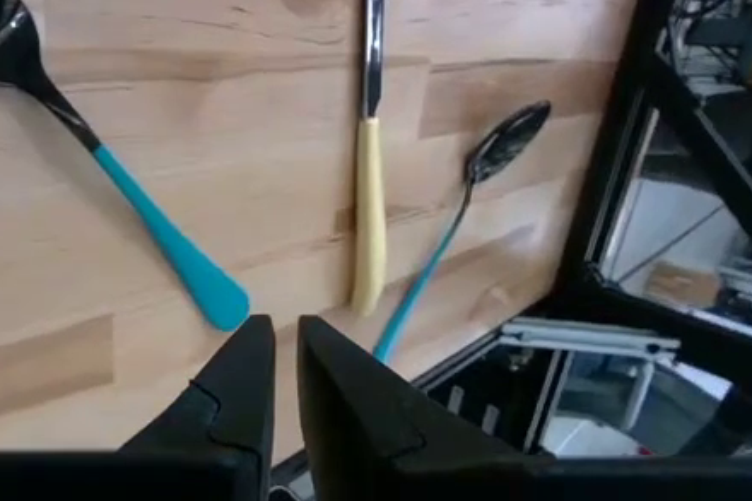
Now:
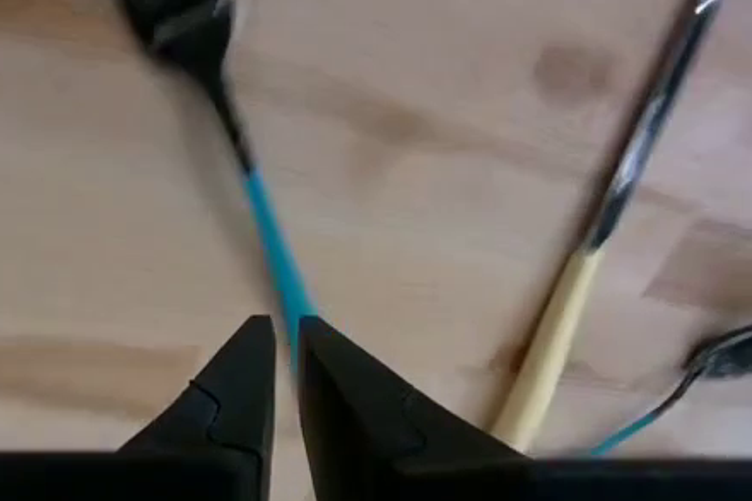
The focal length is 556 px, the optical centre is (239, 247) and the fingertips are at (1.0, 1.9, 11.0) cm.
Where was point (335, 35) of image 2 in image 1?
[121, 13]
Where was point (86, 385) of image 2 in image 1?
[28, 381]
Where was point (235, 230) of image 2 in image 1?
[104, 201]
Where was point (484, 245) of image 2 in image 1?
[295, 141]
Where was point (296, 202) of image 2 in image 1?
[142, 160]
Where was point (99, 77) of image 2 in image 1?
out of view
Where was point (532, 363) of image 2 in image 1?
[363, 223]
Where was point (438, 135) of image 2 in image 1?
[228, 68]
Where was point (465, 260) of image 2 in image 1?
[286, 158]
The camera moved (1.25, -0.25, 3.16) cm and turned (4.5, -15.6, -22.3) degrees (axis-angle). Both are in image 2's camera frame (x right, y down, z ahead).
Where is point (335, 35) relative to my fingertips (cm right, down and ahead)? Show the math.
In image 1: (121, 13)
Lens distortion: small
With the camera's turn undone = (121, 13) rotated by (-4.5, 15.6, 22.3) degrees = (358, 64)
Shift in y = 64 - 35 = 29 px
Pixels from centre = 64 - 247 = -183 px
Depth = (focal length × move down - pixels from centre × move ahead) / shift = (556 × (-0.25) - (-183) × 3.16) / 29 = (-139 - (-578.28)) / 29 = 439.28 / 29 = 15.1 cm
Right of the camera = (x - centre x) × depth / focal length = (335 - 239) × 15.1 / 556 = 2.6 cm
Down from the camera = (y - centre y) × depth / focal length = (35 - 247) × 15.1 / 556 = -5.8 cm
From the fingertips = (right, down, depth) - fingertips = (2.6, -5.8, 15.1) - (1.0, 1.9, 11.0) = (1.6, -7.7, 4.1) cm
Would closing now pinch that exact spot? no
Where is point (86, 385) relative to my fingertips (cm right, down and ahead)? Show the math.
In image 1: (28, 381)
Lens distortion: small
With the camera's turn undone = (28, 381) rotated by (-4.5, 15.6, 22.3) degrees = (143, 358)
Shift in x = 143 - 86 = 57 px
Pixels from centre = 143 - 239 = -96 px
Depth = (focal length × move right - pixels from centre × move ahead) / shift = (556 × 1.25 - (-96) × 3.16) / 57 = (695 - (-303.36)) / 57 = 998.36 / 57 = 17.5 cm
Right of the camera = (x - centre x) × depth / focal length = (86 - 239) × 17.5 / 556 = -4.8 cm
Down from the camera = (y - centre y) × depth / focal length = (385 - 247) × 17.5 / 556 = 4.3 cm
From the fingertips = (right, down, depth) - fingertips = (-4.8, 4.3, 17.5) - (1.0, 1.9, 11.0) = (-5.8, 2.4, 6.5) cm
Would closing now pinch that exact spot? no
